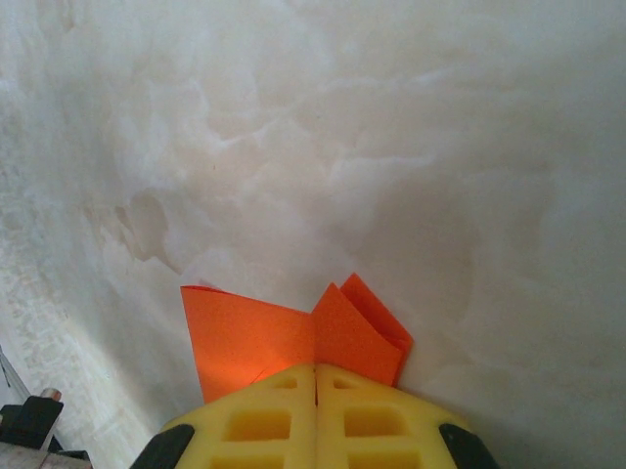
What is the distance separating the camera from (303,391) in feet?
0.248

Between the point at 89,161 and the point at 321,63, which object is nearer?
the point at 321,63

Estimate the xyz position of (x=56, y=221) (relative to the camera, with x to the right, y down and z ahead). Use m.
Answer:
(-0.140, -0.010, 0.208)

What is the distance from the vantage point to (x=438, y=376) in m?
0.071

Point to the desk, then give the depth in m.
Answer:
(342, 147), 0.072 m

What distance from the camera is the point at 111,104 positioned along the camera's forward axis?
13.0 cm

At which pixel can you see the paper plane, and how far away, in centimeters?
[284,332], 9.6 centimeters

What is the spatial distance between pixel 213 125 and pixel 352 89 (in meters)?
0.043

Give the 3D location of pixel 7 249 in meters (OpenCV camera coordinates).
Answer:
(-0.260, 0.009, 0.324)

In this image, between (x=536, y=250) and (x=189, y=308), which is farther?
(x=189, y=308)

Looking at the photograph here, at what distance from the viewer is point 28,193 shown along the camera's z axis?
231 millimetres

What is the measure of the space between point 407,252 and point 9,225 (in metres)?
0.339

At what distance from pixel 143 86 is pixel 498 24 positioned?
0.099 meters

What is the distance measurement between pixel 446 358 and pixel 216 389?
0.088 metres

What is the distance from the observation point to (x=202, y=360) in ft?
0.427

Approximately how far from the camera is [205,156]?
10.1 cm

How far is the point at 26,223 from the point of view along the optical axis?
255 mm

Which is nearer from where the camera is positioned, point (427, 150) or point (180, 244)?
point (427, 150)

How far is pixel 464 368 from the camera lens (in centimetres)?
6.7
